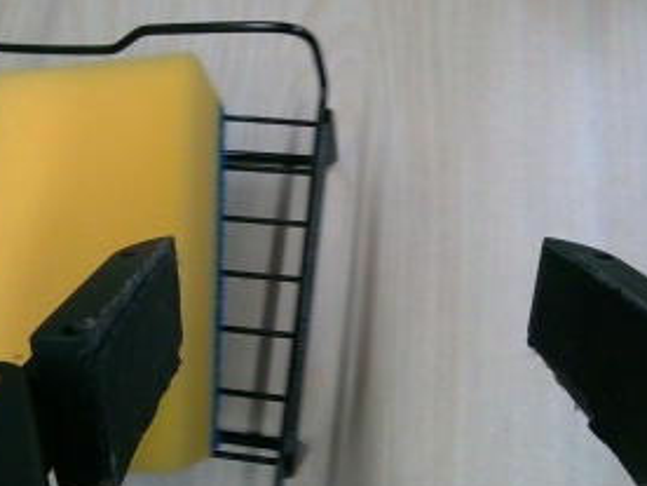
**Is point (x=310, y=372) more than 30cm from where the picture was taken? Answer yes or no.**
No.

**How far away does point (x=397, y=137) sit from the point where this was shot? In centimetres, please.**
20.2cm.

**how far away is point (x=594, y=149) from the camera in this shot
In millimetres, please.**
194mm.

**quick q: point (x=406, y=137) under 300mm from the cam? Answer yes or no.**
Yes.

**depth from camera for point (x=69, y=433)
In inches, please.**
2.6in.

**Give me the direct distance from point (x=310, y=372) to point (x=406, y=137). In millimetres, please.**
97mm.

